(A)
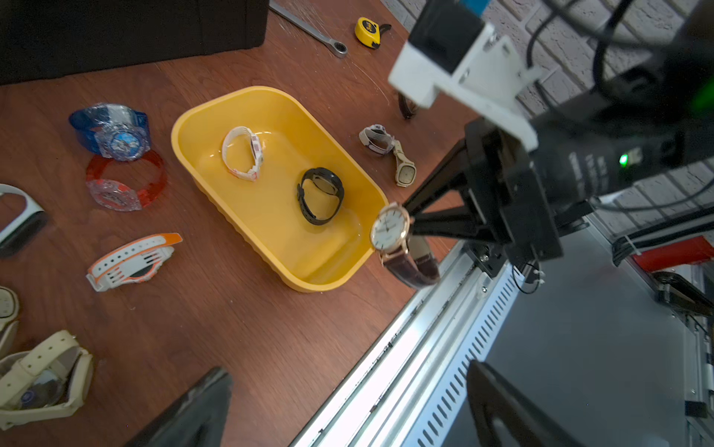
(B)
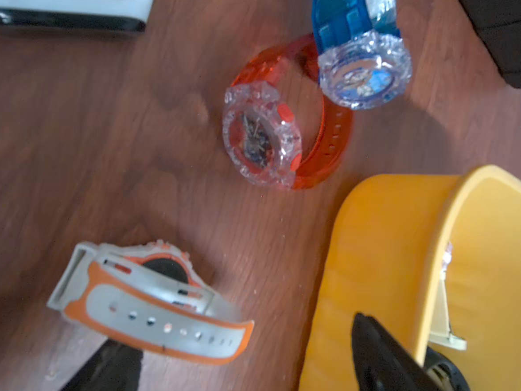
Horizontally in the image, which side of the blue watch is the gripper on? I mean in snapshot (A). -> Right.
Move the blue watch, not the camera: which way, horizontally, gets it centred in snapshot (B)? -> Left.
